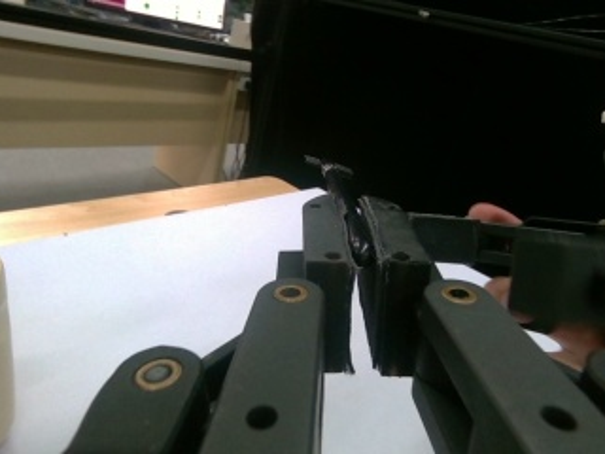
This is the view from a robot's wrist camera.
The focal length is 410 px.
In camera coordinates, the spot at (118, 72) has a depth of 153.1cm.
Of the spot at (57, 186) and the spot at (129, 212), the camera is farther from the spot at (57, 186).
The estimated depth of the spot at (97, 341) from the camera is 29.4cm.
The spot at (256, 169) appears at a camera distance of 166.1cm.
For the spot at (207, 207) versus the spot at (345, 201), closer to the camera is the spot at (345, 201).
